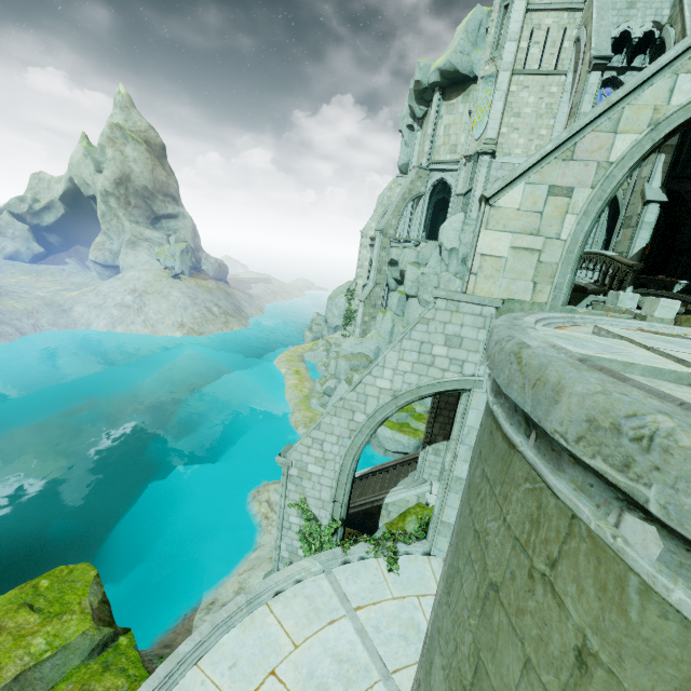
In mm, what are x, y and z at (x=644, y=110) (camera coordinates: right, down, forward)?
(5924, -4660, 6855)

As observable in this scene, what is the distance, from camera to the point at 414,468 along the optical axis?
1614cm

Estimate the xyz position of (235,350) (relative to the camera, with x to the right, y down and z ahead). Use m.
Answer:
(-15.39, 0.68, 48.53)

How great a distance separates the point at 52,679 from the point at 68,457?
2577 cm

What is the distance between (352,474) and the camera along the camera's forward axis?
34.7 feet

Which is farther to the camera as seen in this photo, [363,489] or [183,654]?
[363,489]

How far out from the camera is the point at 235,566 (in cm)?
1472

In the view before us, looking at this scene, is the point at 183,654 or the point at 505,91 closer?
the point at 183,654

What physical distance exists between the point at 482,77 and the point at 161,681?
33.4 metres

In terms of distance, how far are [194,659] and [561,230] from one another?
39.0ft

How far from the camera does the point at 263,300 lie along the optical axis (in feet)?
250

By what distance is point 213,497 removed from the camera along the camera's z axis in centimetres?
1881

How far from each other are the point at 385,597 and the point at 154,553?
12923 mm

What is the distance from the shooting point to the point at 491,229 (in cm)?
803

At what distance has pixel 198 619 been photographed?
476 inches

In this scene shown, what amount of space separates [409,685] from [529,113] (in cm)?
3001

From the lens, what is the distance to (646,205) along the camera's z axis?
18.0 meters

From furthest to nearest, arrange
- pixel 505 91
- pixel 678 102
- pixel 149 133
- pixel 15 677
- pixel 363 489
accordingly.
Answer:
pixel 149 133, pixel 505 91, pixel 363 489, pixel 15 677, pixel 678 102

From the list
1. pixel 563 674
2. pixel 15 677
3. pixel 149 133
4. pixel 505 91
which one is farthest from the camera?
pixel 149 133

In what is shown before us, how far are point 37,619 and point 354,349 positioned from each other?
25.8 m

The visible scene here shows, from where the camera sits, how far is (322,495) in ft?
35.8

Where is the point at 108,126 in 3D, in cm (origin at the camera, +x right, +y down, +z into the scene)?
(-3545, -3271, 5169)
